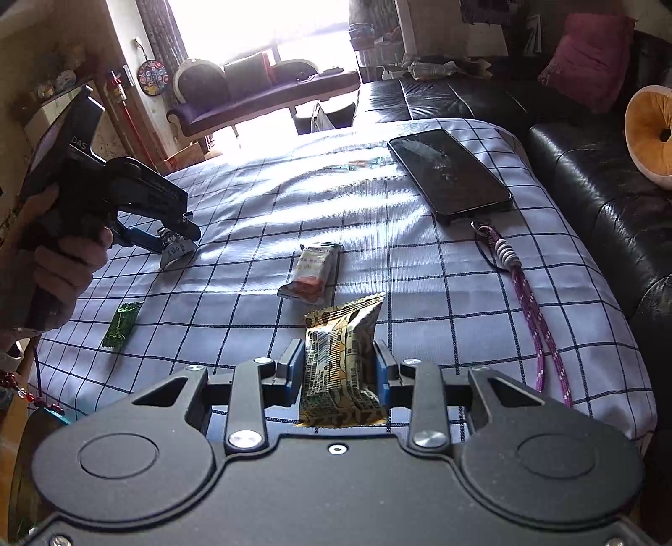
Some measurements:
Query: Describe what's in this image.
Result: A gripper's jaws are around a gold and black packet over a checked cloth with other small packets and a phone on it, while a hand holds a second gripper at the left and a sofa sits behind.
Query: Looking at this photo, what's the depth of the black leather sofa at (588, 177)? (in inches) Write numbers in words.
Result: Twenty-five inches
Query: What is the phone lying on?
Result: The phone is on the white checked cloth.
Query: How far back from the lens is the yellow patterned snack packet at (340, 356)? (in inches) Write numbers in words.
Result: Five inches
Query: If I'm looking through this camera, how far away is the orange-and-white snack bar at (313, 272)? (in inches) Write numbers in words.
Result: Nine inches
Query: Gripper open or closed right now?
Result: Partly open, around a packet
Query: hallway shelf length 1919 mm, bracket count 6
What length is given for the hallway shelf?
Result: The hallway shelf is given as 1919 mm long.
